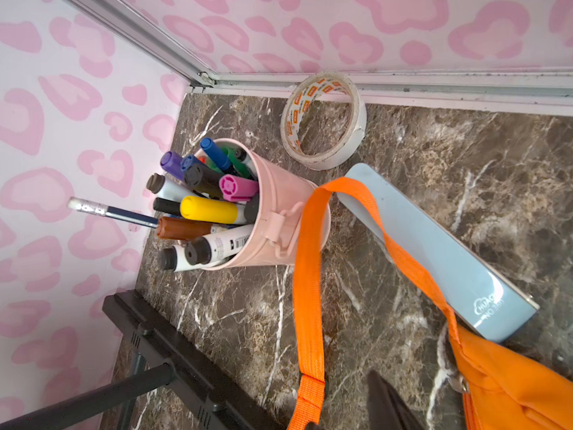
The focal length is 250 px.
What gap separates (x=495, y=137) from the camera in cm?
21.0

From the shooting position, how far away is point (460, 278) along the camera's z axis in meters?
0.190

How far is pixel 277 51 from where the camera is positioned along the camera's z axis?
1.104 ft

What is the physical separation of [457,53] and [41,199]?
549 millimetres

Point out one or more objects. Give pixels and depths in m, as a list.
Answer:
- pink pen cup (276, 225): 0.214 m
- pale blue stapler (440, 258): 0.200 m

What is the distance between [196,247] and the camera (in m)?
0.196

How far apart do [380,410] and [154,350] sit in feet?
1.237

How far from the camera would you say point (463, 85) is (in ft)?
0.767

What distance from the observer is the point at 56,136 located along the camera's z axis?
39.4 centimetres

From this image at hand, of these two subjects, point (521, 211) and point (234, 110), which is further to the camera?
point (234, 110)

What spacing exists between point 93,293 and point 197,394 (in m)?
0.291

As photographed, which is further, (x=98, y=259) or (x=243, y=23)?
(x=98, y=259)

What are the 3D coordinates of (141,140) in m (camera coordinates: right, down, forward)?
(-0.251, -0.122, 0.477)

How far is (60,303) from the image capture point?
1.449ft

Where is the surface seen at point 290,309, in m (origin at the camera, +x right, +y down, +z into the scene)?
(0.006, 0.106, 0.303)

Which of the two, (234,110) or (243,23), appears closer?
(243,23)

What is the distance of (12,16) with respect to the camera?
33.0 cm

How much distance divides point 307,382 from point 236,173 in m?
0.201
